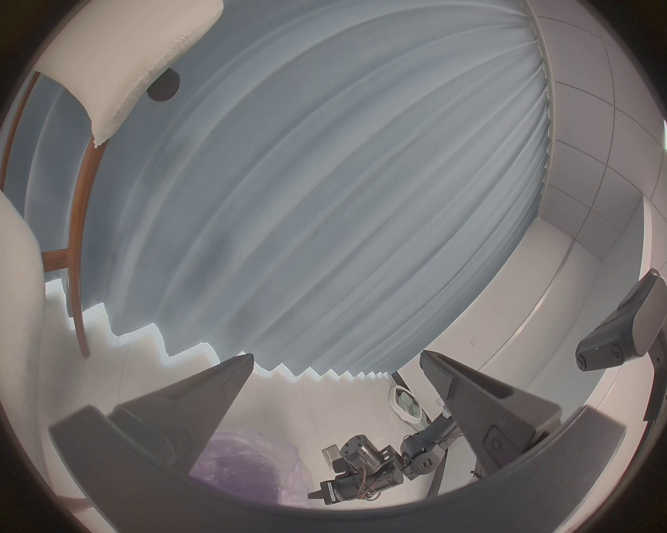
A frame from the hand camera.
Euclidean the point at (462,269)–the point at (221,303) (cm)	123
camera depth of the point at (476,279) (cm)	124
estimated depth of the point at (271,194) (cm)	34
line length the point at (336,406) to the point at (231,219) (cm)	111
